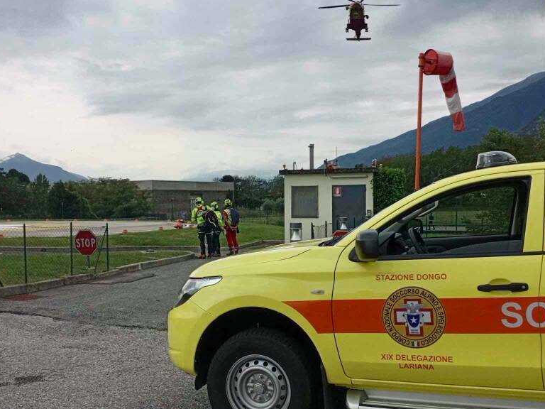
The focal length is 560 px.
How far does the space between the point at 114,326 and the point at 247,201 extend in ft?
224

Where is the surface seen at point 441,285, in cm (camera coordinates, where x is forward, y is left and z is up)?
(341, -105, -50)

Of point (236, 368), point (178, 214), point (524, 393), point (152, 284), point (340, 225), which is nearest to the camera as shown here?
point (524, 393)

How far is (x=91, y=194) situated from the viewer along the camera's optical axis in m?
73.2

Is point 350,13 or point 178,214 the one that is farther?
point 178,214

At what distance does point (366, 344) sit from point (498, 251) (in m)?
1.02

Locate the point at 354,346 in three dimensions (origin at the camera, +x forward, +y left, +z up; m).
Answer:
(3.60, -0.53, -0.93)

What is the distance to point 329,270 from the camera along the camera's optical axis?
12.1 feet

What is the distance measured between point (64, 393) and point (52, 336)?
249 cm

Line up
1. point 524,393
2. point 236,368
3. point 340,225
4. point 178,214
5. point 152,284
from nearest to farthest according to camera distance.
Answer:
1. point 524,393
2. point 236,368
3. point 152,284
4. point 340,225
5. point 178,214

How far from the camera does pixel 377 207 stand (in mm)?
19009

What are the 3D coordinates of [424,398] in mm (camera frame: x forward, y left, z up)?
(3494, -966, -1232)

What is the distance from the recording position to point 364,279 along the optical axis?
359 cm

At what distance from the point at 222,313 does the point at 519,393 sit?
6.53 ft

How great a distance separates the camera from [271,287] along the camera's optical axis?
12.5 feet

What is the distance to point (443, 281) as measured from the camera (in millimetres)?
3411

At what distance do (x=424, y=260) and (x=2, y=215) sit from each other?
213ft

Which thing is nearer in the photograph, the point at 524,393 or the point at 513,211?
the point at 524,393

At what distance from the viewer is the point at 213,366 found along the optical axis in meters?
3.94

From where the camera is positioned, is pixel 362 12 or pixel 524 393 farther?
pixel 362 12

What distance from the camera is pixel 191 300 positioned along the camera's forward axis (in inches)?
162

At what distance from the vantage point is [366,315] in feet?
11.7

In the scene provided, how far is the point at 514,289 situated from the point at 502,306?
0.12 meters
